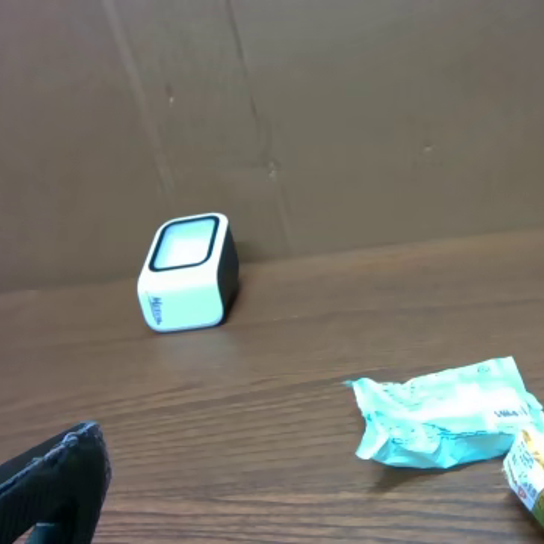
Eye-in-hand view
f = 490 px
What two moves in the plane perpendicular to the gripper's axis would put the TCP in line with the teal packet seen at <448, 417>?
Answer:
6.8 centimetres to the right / 14.7 centimetres down
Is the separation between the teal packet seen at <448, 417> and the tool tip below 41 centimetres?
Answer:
yes
